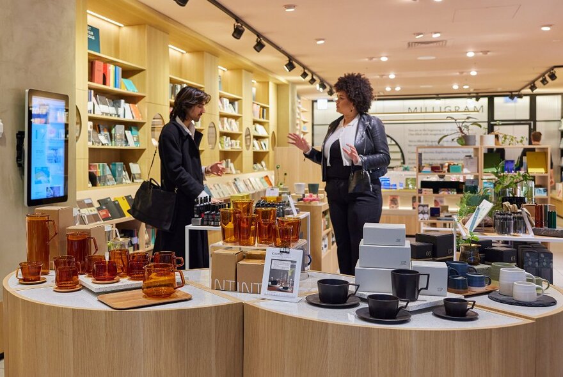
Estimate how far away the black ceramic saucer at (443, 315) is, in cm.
195.9
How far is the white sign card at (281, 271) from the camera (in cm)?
221.9
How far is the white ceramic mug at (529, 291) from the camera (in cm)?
213.7
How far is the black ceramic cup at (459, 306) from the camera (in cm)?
194.7
